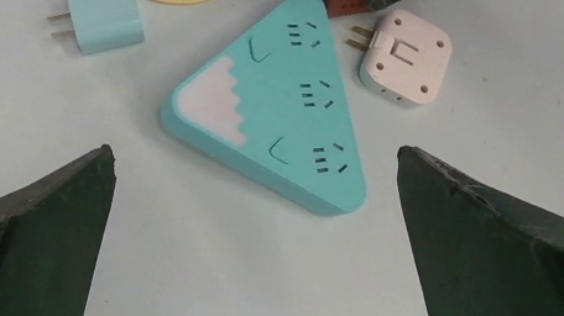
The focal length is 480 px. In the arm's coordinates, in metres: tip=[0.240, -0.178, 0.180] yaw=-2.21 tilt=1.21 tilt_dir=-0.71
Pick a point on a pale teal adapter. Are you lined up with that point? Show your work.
Pale teal adapter: pixel (265, 110)
Where the gripper would land, going straight down: (214, 214)
Offset right in the image ≈ 0.026 m
Offset up in the image ≈ 0.058 m
Image right, in the arm's axes = (cos(yaw), sin(yaw)) = (cos(-2.21), sin(-2.21)) = (-0.597, -0.803)
Image up, in the arm's axes = (-sin(yaw), cos(yaw)) = (0.803, -0.597)
Move = offset right × image right + offset up × image up = 0.026 × (-0.597, -0.803) + 0.058 × (0.803, -0.597) = (0.031, -0.056) m
Goal = tip + move = (0.240, -0.178) + (0.031, -0.056) = (0.271, -0.234) m
Length of the move = √(0.031² + (-0.056)²) = 0.064 m
Lined up (within 0.02 m)? 0.064 ≥ 0.02, so no
